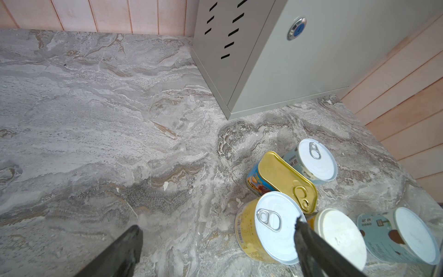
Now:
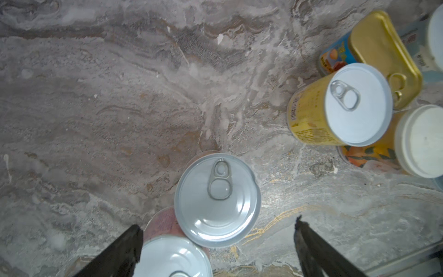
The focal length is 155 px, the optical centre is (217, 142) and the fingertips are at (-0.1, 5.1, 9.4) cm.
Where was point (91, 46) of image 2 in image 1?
[27, 228]
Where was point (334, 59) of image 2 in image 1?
[255, 183]
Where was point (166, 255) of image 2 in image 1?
out of view
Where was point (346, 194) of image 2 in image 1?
out of view
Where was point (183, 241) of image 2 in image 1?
out of view
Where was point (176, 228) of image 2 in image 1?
out of view
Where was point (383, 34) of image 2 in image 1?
[278, 163]
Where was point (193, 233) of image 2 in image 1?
out of view
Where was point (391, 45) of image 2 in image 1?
[286, 167]
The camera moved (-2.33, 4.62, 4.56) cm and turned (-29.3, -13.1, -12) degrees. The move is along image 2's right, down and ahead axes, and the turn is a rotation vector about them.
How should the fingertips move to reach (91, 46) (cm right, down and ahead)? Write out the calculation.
In image 1: (27, 228)
Lens distortion: small, but non-square pixels can throw off triangulation
Depth by eye ≈ 17.4 cm
Right of the camera ≈ -14.1 cm
Down from the camera ≈ -10.1 cm
Offset = (right, down, depth) - fingertips = (-14.1, -10.1, 17.4) - (-0.1, 5.1, 9.4) = (-14.0, -15.2, 8.0) cm
Between the fingers? no
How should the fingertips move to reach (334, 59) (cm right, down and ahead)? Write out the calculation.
In image 1: (255, 183)
Lens distortion: small, but non-square pixels can throw off triangulation
Depth by eye ≈ 18.5 cm
Right of the camera ≈ 14.0 cm
Down from the camera ≈ -9.3 cm
Offset = (right, down, depth) - fingertips = (14.0, -9.3, 18.5) - (-0.1, 5.1, 9.4) = (14.1, -14.4, 9.1) cm
Between the fingers? no
